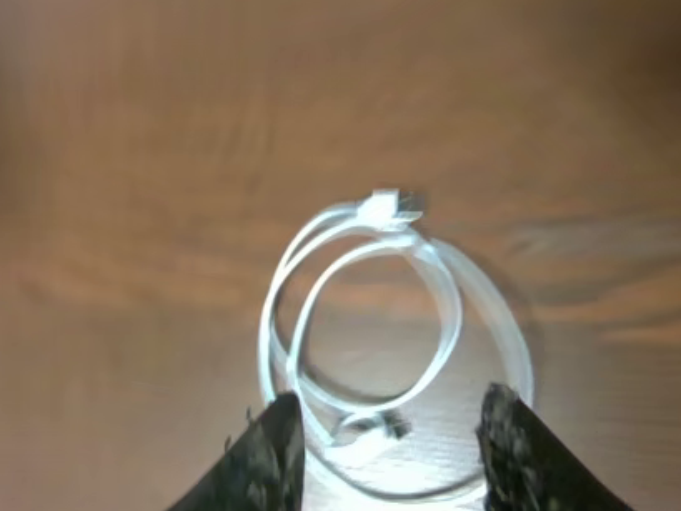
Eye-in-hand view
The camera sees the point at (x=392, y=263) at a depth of 271 millimeters.
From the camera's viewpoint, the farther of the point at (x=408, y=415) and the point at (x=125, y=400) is the point at (x=125, y=400).
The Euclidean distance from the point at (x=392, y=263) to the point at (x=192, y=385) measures 138 millimeters.
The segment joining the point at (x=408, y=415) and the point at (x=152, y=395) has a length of 155 millimeters.
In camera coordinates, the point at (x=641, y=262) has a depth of 230 millimeters.
